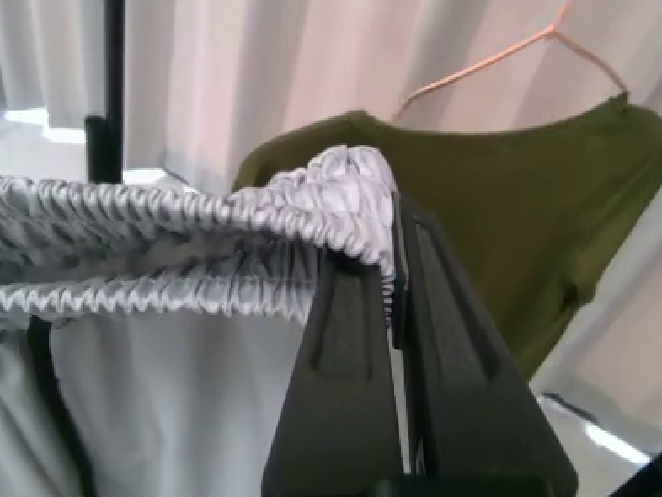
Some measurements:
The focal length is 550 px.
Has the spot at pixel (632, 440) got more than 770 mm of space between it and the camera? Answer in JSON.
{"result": true}
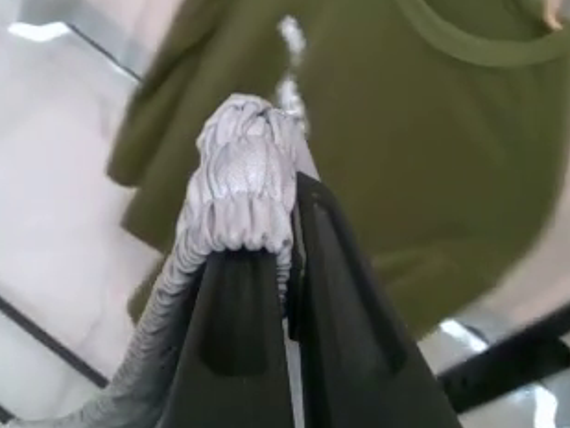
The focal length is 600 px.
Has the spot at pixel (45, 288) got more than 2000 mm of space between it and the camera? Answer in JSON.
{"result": false}
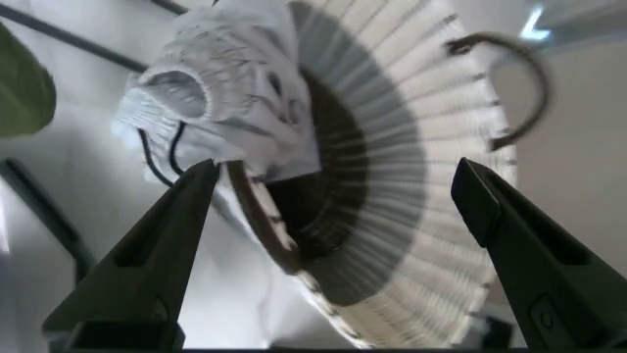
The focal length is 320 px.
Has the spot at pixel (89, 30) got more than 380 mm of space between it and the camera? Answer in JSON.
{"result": true}
